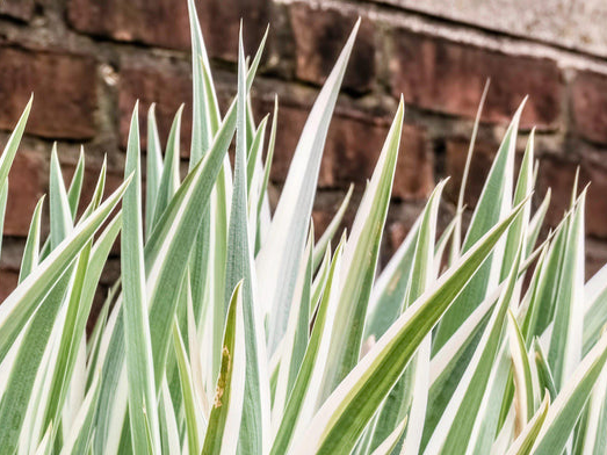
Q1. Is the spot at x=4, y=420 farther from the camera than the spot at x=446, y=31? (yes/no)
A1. No

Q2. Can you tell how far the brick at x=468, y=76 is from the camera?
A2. The brick at x=468, y=76 sits about 1.68 m away.

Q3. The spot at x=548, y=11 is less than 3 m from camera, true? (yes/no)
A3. Yes

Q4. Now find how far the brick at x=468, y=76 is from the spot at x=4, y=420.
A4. Best guess: 0.99 m.

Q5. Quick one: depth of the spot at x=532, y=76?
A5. About 1.71 m from the camera.

